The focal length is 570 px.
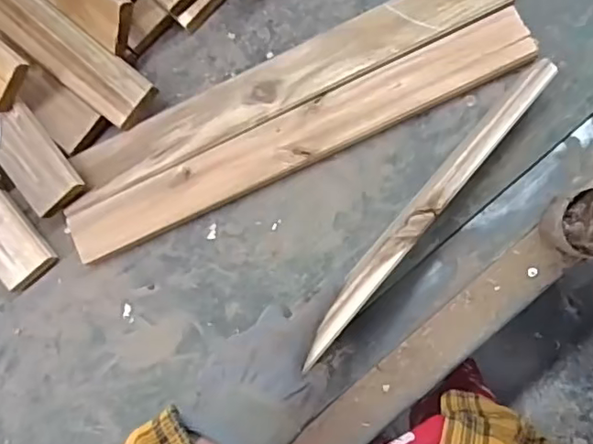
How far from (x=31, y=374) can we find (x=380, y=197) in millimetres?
362

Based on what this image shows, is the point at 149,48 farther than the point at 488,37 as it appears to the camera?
Yes

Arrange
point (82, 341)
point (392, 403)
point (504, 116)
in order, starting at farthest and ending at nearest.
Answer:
1. point (82, 341)
2. point (392, 403)
3. point (504, 116)

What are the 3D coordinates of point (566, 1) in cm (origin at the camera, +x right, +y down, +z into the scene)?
(24.9, -20.3, 50.9)

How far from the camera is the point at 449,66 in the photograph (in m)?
0.51

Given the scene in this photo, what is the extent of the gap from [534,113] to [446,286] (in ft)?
0.57

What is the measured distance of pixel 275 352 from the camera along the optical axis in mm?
367

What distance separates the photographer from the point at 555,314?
1.18 meters

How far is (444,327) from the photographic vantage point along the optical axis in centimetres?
49.0

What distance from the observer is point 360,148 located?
52.6cm

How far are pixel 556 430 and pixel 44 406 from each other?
104.7 centimetres

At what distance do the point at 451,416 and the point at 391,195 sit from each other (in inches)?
7.84

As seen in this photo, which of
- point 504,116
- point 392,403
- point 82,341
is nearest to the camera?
point 504,116

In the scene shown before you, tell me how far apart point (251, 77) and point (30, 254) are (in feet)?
0.86

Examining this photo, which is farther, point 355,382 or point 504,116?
point 355,382

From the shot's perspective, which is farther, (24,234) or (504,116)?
(24,234)

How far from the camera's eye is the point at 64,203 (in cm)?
54.3

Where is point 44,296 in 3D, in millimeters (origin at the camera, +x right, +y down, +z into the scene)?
(-233, 70, 554)

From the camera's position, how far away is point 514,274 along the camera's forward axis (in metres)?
0.48

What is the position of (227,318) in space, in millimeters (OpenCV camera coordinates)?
(-62, 88, 524)

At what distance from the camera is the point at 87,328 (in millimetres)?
545

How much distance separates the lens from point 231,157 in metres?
0.53

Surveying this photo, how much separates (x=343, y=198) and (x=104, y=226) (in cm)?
22.2
